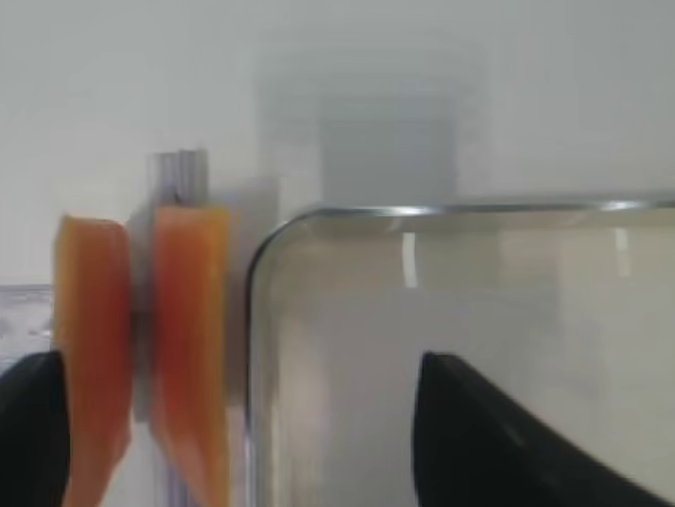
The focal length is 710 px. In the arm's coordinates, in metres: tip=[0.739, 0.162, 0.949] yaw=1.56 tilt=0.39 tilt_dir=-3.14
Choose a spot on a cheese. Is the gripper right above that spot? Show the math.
Cheese: pixel (190, 349)
Going straight down, the gripper lands at: (239, 292)
Error right in the image ≈ -0.014 m
Error up in the image ≈ -0.008 m
Image right, in the arm's axes = (cos(yaw), sin(yaw)) = (cos(1.56), sin(1.56)) = (0.011, 1.000)
Image up, in the arm's axes = (-sin(yaw), cos(yaw)) = (-1.000, 0.011)
Move = error right × image right + error up × image up = -0.014 × (0.011, 1.000) + (-0.008) × (-1.000, 0.011) = (0.008, -0.014) m
Goal = tip + move = (0.739, 0.162) + (0.008, -0.014) = (0.747, 0.148) m
Length of the move = √(0.008² + (-0.014)²) = 0.016 m
Lined up (within 0.02 m)? 0.016 < 0.02, so yes
